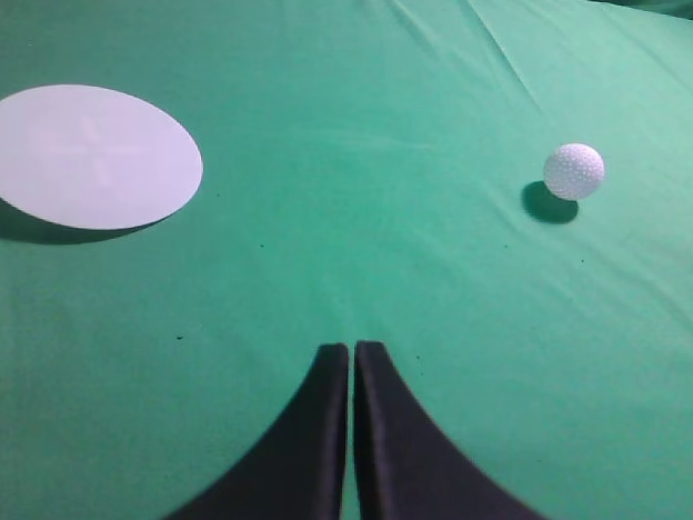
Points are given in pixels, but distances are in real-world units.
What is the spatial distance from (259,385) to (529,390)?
0.444ft

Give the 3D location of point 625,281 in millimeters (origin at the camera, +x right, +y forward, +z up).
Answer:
(179, 353, -14)

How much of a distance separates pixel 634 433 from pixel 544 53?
422 mm

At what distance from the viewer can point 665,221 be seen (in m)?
0.408

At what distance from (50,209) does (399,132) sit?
241 millimetres

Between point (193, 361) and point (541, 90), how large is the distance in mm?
415

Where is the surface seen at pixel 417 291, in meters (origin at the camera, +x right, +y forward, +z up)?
(0.039, 0.306, -0.018)

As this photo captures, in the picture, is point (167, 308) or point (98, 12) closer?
point (167, 308)

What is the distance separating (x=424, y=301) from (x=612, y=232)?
170 mm

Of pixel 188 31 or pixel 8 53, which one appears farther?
pixel 188 31

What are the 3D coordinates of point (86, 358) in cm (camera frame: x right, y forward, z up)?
(-11.1, 23.7, -4.2)

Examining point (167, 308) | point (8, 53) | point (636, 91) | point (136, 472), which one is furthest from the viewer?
point (636, 91)

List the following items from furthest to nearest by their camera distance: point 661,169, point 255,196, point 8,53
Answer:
point 661,169
point 8,53
point 255,196

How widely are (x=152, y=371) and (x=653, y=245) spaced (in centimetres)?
33.8

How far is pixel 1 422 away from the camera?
21.2cm

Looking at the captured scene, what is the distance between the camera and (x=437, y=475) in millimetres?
72

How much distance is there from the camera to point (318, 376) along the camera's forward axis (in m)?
0.100

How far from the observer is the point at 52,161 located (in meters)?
0.294

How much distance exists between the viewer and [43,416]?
21.8 centimetres

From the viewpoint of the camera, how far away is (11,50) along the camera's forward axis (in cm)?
36.5

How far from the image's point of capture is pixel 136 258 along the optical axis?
277mm

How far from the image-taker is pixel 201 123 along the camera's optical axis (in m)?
0.361
